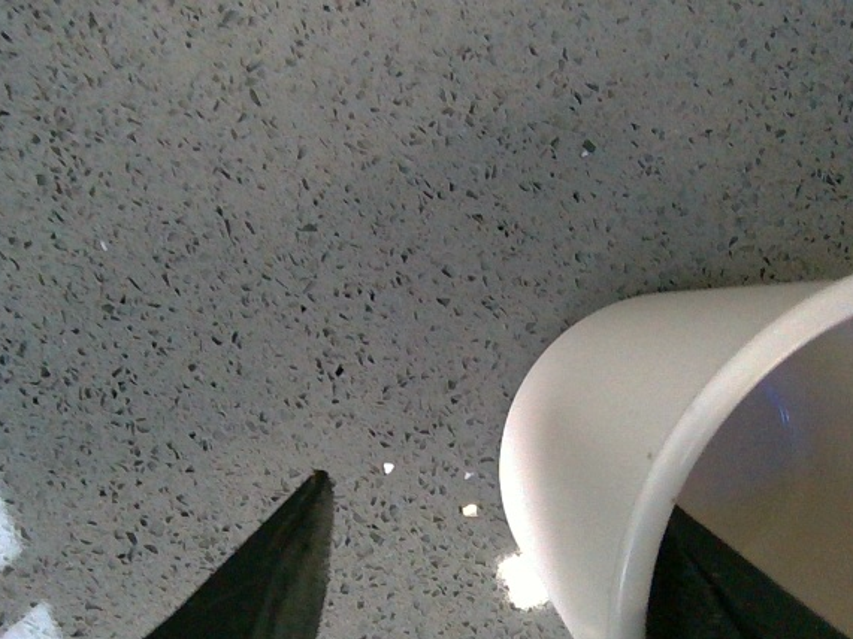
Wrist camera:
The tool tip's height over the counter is 5.1 centimeters.
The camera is 14.9 centimeters above the counter.
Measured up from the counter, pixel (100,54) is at 0.0 centimeters.
